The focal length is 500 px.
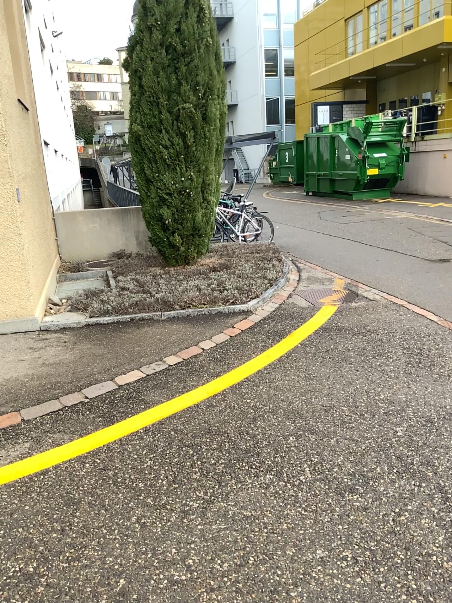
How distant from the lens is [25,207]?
15.1 feet

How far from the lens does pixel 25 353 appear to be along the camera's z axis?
4172 mm

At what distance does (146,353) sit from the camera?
4188mm

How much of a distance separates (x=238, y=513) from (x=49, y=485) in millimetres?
955

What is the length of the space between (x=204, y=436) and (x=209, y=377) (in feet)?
2.74

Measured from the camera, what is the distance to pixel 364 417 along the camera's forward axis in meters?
3.08

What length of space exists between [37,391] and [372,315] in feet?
10.3

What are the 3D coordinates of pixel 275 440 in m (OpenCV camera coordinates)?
(0.29, 0.83, 2.85)

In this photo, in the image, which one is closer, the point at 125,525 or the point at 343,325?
the point at 125,525

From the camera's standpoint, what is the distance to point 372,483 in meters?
2.44

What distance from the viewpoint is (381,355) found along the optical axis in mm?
4031

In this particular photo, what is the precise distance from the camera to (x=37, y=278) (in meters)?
4.84

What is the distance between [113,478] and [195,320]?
8.13ft

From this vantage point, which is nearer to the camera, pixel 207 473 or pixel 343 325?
pixel 207 473

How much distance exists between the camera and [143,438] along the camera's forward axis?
2.93 meters

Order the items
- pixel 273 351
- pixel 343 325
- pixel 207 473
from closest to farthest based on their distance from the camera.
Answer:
pixel 207 473 < pixel 273 351 < pixel 343 325

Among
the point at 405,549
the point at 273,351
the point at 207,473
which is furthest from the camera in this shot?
the point at 273,351

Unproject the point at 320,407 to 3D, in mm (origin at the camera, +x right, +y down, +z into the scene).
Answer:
(612, 723, 3213)

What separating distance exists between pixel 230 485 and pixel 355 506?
0.60m

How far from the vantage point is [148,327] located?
15.7 ft

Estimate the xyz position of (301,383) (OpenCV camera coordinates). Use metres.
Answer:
(0.54, 0.63, 3.57)

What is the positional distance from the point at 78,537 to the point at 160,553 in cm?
37
